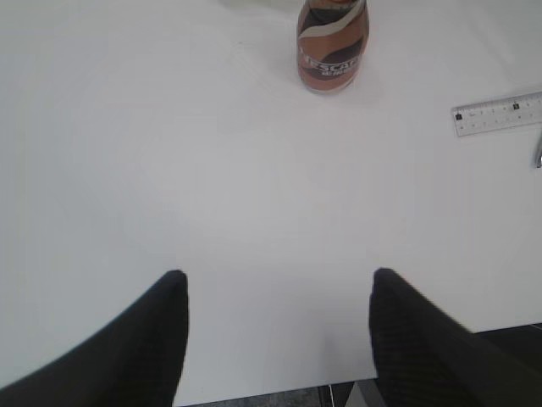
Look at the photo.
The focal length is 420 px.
**Question:** Less than 0.3 m from the camera: is that where the spot at pixel [323, 231] is? Answer yes or no.
**Answer:** no

**Question:** Less than 0.8 m from the camera: is that where the spot at pixel [401, 192] is? Answer yes or no.
**Answer:** yes

**Question:** Less than 0.2 m from the camera: is that where the spot at pixel [324, 125] is? Answer yes or no.
**Answer:** no

**Question:** Less than 0.07 m from the camera: is that where the spot at pixel [392, 287] is? Answer yes or no.
**Answer:** no

